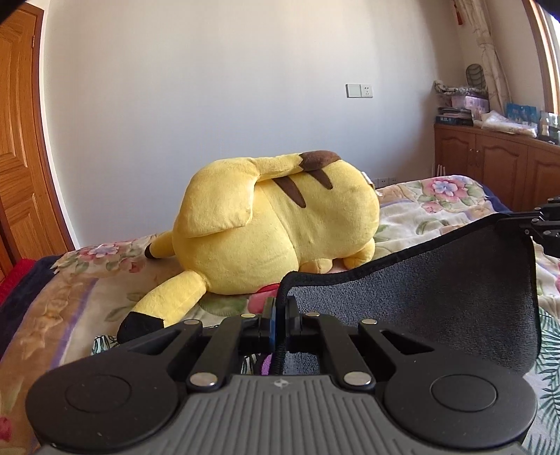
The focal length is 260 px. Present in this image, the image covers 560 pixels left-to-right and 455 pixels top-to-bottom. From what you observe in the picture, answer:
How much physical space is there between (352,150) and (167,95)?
3.597 ft

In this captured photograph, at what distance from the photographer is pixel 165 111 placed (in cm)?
116.0

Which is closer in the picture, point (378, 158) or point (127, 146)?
point (127, 146)

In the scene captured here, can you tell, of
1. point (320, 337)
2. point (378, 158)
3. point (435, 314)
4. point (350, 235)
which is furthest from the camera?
point (378, 158)

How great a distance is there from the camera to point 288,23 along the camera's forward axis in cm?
105.8

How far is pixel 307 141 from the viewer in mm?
1378

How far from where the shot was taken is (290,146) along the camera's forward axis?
1.377 metres

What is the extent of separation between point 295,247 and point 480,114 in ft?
5.061

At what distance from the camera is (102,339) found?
12.27 inches

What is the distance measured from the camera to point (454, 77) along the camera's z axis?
129.3 centimetres

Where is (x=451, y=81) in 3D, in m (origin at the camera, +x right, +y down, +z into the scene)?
(1.215, -1.160, 1.304)

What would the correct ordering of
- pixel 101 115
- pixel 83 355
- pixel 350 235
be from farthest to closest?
1. pixel 101 115
2. pixel 350 235
3. pixel 83 355

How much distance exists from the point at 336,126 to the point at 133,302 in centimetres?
135.5

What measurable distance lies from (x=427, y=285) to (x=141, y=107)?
1484 mm

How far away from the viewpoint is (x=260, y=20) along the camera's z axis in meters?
1.026

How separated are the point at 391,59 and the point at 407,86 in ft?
0.693

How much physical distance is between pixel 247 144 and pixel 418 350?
1.399 metres

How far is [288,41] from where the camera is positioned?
1111 mm

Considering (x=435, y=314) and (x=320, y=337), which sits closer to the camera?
(x=320, y=337)

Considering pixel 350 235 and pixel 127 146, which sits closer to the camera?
pixel 350 235

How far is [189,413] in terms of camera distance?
46 millimetres

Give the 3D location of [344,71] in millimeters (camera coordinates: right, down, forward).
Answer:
(355, -976, 1231)

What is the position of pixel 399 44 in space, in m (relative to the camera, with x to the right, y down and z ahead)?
(0.745, -1.260, 1.175)
